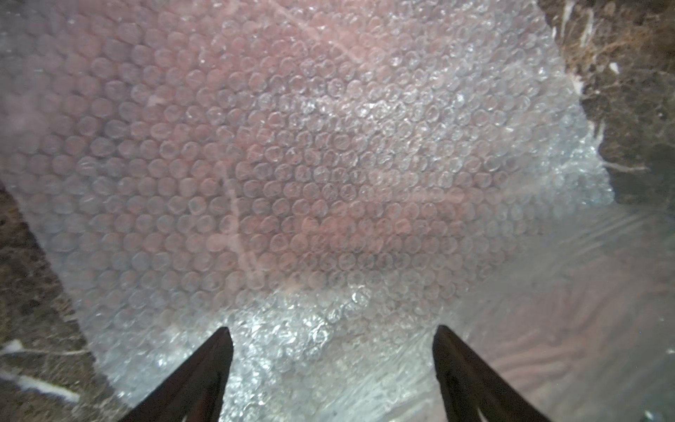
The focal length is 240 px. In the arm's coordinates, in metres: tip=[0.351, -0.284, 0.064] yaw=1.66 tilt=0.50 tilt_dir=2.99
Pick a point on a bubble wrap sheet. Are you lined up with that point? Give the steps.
Bubble wrap sheet: at (272, 169)
Spot straight below the gripper: (322, 297)
Error right in the picture ≈ -0.028 m
Error up in the picture ≈ 0.070 m
Picture right, in the arm's axes = (cos(yaw), sin(yaw)) = (cos(1.66), sin(1.66)) = (-0.089, 0.996)
Picture up, in the arm's axes = (-sin(yaw), cos(yaw)) = (-0.996, -0.089)
Move = error right × picture right + error up × picture up = -0.028 × (-0.089, 0.996) + 0.070 × (-0.996, -0.089) = (-0.067, -0.034) m
Target = tip + move = (0.351, -0.284) + (-0.067, -0.034) = (0.284, -0.318) m
Length of the move = √((-0.067)² + (-0.034)²) = 0.075 m
Lined up (within 0.02 m)? 0.075 ≥ 0.02, so no
